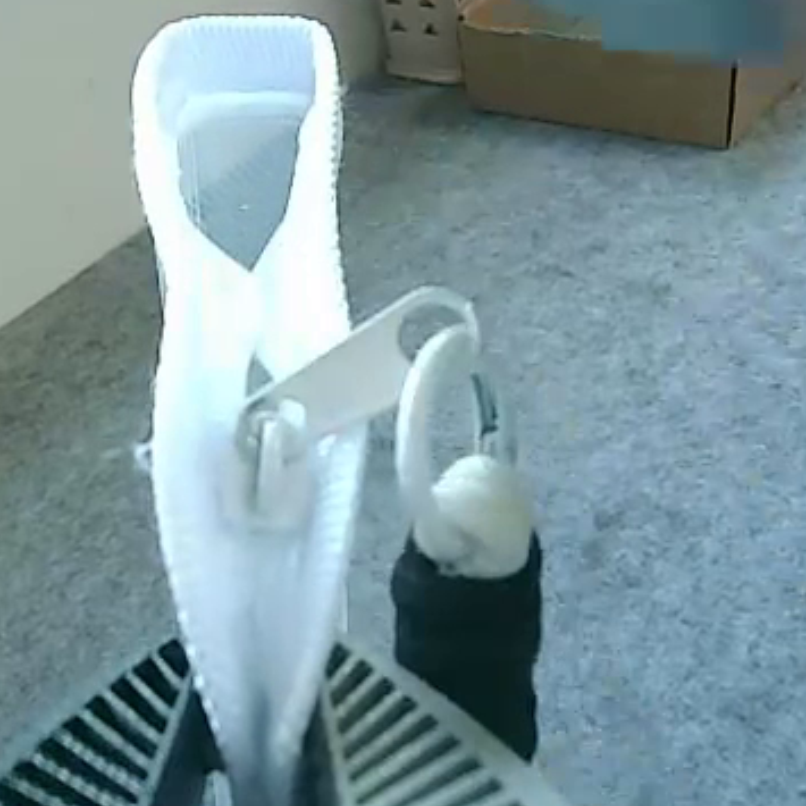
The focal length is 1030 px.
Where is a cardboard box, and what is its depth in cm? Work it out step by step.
Position in the image: (534, 62)
Opposite edges: (461, 43), (771, 106)
Size in the image = √((771 - 461)² + (106 - 43)²) = 316 px
Actual size ≈ 21.6 cm
Depth = focal length · actual size / size in the image = 1030 · 21.6 / 316 = 70.4 cm
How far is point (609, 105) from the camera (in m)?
0.67
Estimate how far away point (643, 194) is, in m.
0.62
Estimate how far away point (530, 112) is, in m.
0.72
